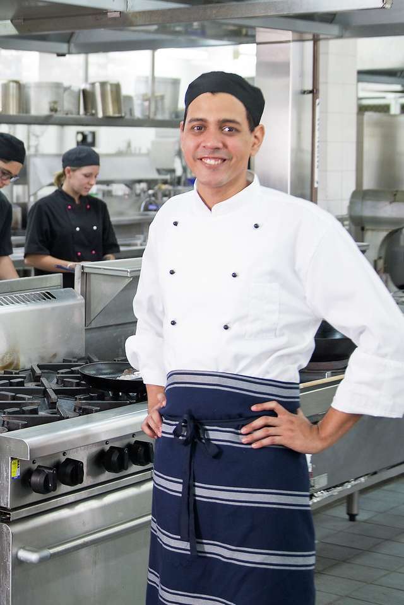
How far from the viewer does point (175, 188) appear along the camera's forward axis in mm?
8188

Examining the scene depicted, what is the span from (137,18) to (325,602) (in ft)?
7.02

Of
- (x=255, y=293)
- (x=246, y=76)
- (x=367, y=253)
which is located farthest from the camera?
(x=246, y=76)

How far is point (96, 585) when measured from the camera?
2490 millimetres

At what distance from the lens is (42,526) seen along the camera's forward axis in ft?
7.53

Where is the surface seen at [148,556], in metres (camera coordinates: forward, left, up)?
(2.68, 0.16, -0.75)

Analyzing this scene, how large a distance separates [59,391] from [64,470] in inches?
17.6

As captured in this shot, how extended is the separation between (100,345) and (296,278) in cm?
168

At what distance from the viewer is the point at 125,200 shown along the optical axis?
25.6 feet

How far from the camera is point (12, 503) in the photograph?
2.21m

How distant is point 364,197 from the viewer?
5.48 metres

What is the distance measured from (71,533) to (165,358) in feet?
2.32

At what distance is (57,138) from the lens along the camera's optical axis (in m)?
8.60

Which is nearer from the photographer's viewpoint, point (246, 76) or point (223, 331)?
point (223, 331)

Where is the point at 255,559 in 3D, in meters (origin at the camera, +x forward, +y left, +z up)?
(1.77, -0.10, -0.50)

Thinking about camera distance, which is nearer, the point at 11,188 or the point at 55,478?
the point at 55,478

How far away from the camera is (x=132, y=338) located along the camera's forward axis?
2084mm

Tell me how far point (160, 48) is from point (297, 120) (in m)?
0.76

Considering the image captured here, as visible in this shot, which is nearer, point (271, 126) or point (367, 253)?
point (271, 126)

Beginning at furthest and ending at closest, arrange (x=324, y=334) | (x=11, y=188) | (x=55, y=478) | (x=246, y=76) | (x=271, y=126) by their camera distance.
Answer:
(x=246, y=76) → (x=11, y=188) → (x=271, y=126) → (x=324, y=334) → (x=55, y=478)

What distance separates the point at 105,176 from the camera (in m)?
7.70

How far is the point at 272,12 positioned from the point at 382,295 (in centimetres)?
126

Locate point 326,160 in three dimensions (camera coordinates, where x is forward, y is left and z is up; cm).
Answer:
(570, -78, 89)
